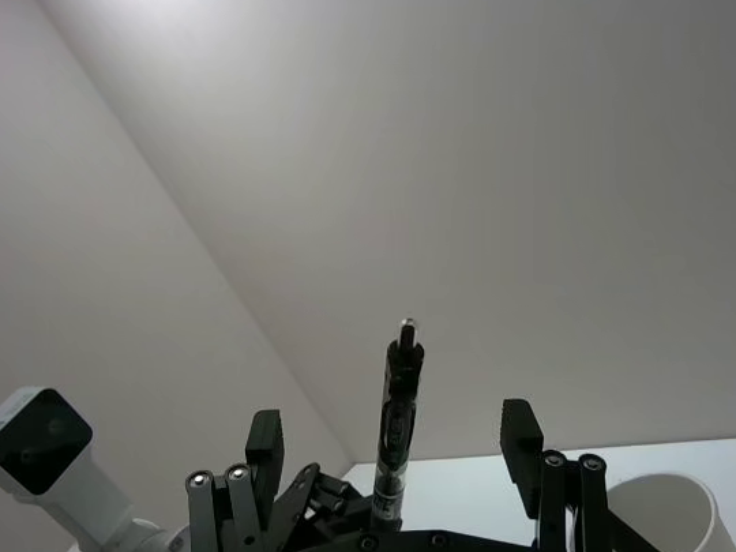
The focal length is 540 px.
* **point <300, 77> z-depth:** 58.1cm
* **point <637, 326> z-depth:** 51.5cm
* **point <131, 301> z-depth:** 73.7cm
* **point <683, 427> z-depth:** 55.1cm
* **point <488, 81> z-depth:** 46.6cm
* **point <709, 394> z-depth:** 51.6cm
